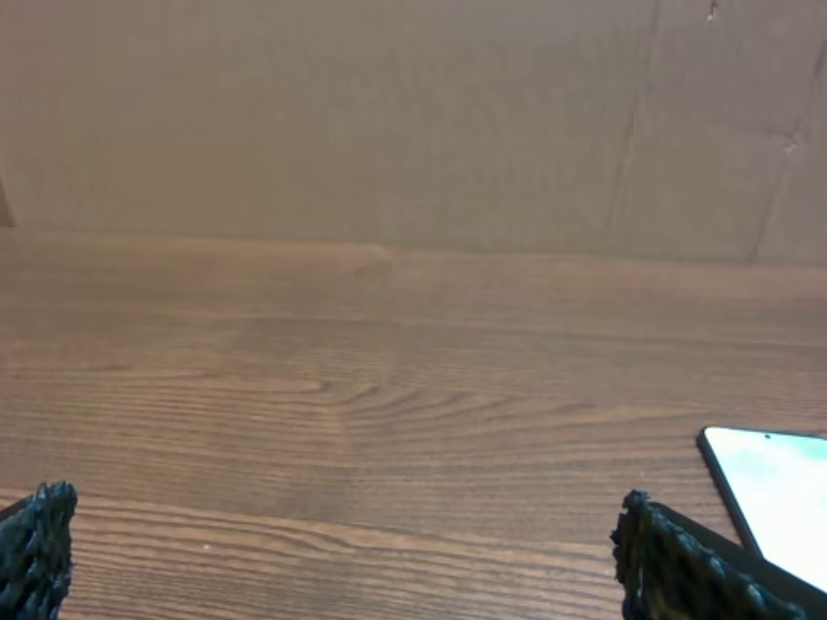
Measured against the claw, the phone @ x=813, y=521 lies right.
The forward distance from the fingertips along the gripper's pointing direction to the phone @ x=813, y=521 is 14 centimeters.
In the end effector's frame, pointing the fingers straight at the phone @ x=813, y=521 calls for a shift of 23 centimeters right and 14 centimeters down.
